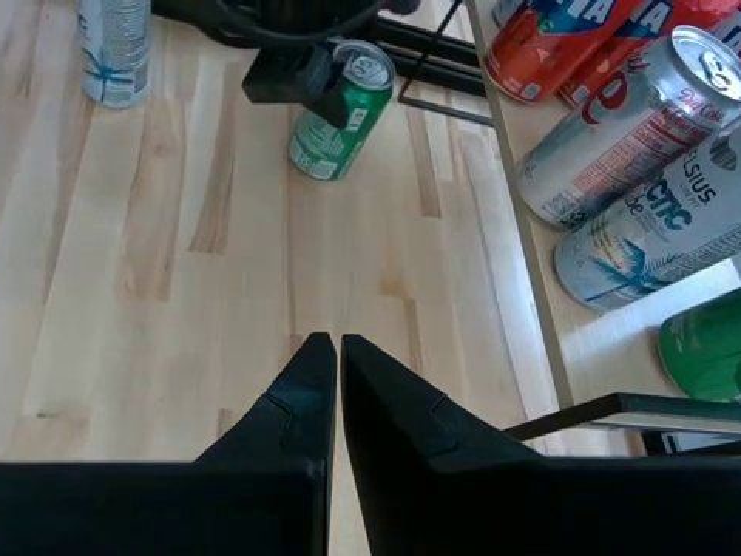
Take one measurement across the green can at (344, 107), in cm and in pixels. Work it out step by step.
Real span ≈ 12.2 cm
Edge pixels: (310, 174), (376, 47)
Span in the image = √((376 - 310)² + (174 - 47)²) = 143 px
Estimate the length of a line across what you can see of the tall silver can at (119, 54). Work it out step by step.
Real span ≈ 5.0 cm
Edge pixels: (84, 54), (147, 54)
Span in the image = 147 - 84 = 63 px
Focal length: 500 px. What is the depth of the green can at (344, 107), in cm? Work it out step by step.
Distance = focal length · real span / span in the image = 500 · 12.2 / 143 = 42.7 cm
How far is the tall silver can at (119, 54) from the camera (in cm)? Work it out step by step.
Distance = focal length · real span / span in the image = 500 · 5.0 / 63 = 39.7 cm
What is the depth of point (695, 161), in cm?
24.5
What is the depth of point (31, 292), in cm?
36.5
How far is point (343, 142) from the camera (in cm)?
43.5
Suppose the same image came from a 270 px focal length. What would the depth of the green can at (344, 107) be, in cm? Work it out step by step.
Distance = focal length · real span / span in the image = 270 · 12.2 / 143 = 23.0 cm
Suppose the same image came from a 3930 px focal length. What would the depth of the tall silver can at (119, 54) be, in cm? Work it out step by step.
Distance = focal length · real span / span in the image = 3930 · 5.0 / 63 = 311.9 cm
